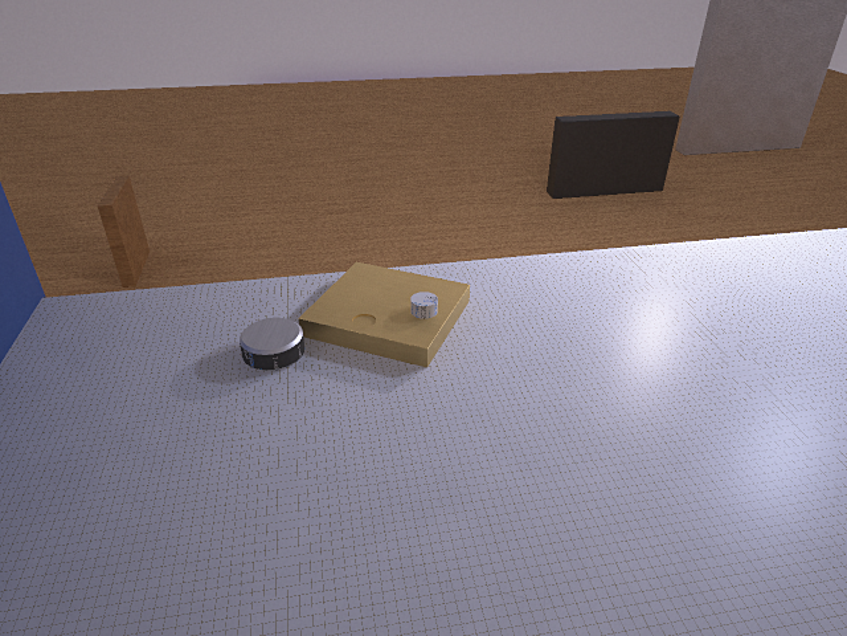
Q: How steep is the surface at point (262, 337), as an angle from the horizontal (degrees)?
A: approx. 0 deg
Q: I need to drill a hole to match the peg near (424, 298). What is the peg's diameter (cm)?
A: approx. 3.9cm
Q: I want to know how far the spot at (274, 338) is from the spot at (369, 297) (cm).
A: approx. 16.3cm
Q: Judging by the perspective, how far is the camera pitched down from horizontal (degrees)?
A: approx. 33 deg
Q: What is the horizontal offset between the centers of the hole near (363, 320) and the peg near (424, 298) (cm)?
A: approx. 8.8cm
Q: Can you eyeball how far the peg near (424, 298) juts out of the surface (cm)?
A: approx. 2.1cm
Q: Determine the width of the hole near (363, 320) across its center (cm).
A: approx. 3.4cm
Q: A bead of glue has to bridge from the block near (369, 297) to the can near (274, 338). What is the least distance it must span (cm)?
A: approx. 0.9cm
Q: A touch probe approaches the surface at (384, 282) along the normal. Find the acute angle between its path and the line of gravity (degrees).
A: approx. 0 deg
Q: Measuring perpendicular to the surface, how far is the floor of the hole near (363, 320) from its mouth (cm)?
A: approx. 0.3cm
